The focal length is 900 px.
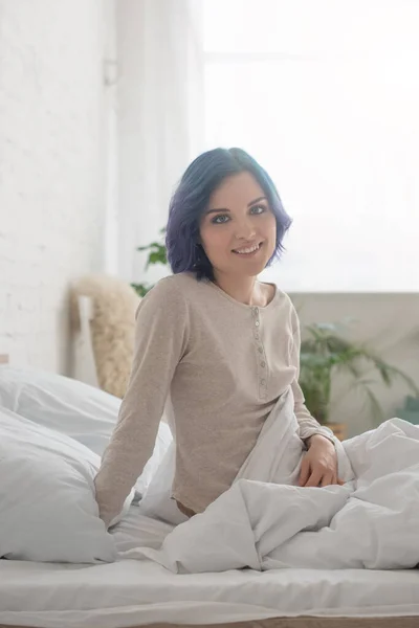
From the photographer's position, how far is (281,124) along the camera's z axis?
428cm

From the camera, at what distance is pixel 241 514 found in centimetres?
136

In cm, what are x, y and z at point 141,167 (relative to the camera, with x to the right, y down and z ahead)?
(-33, -70, 433)

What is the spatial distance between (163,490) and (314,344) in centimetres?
258

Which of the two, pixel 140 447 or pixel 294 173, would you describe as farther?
pixel 294 173

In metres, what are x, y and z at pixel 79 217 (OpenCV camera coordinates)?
(-0.53, -0.40, 3.67)

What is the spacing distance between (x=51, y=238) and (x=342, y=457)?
1.88 m

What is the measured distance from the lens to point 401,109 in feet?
13.9

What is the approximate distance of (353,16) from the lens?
13.9 feet

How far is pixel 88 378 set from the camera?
349 cm

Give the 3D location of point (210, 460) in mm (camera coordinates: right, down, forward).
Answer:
(1, 255, 1566)

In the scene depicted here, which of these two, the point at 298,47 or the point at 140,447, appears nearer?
the point at 140,447

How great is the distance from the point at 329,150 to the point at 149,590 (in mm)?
3287

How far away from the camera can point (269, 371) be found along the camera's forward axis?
163cm

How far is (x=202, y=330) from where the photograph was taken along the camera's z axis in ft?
5.15

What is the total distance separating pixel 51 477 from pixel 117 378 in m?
1.99

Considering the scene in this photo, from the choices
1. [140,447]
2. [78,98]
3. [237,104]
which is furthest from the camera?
[237,104]

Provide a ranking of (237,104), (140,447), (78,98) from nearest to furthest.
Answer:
1. (140,447)
2. (78,98)
3. (237,104)

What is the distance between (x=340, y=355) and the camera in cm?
400

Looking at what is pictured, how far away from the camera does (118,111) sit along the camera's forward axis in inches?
171

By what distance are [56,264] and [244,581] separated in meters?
2.20

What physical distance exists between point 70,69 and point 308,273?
4.89 feet

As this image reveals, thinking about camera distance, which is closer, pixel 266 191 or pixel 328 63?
pixel 266 191
